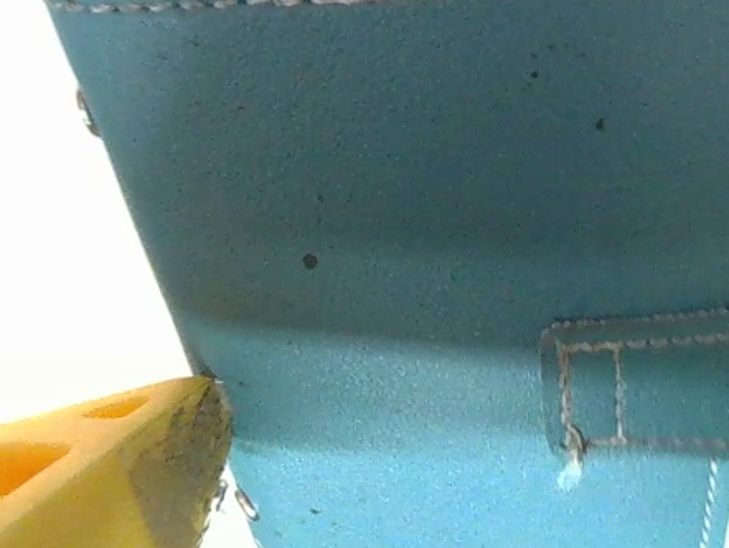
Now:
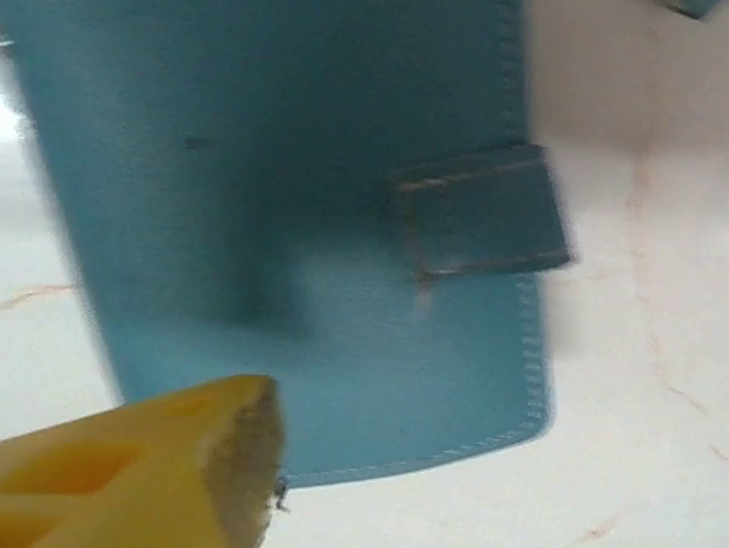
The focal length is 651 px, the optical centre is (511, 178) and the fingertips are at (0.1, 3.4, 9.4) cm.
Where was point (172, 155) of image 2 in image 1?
[264, 280]
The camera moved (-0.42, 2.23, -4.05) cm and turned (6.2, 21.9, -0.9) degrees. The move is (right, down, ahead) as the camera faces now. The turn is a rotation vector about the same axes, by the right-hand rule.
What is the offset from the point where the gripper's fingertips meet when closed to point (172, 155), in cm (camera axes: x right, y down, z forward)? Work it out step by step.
Same point in image 1: (264, 280)
Lens distortion: small
Without the rotation = (264, 280) rotated by (-6.2, -21.9, 0.9) degrees = (-106, 386)
Shift in x = -106 − 172 = -278 px
Pixels from centre = -106 − 511 = -617 px
Depth = (focal length × move right − pixels from centre × move ahead) / shift = (651 × (-0.42) − (-617) × (-4.05)) / (-278) = (-273.42 − 2498.85) / (-278) = -2772.27 / (-278) = 10.0 cm
Right of the camera = (x − centre x) × depth / focal length = (172 − 511) × 10.0 / 651 = -5.2 cm
Down from the camera = (y − centre y) × depth / focal length = (155 − 178) × 10.0 / 651 = -0.4 cm
From the fingertips = (right, down, depth) − fingertips = (-5.2, -0.4, 10.0) − (0.1, 3.4, 9.4) = (-5.3, -3.8, 0.6) cm
If I closed now, would that point be between the fingertips? no
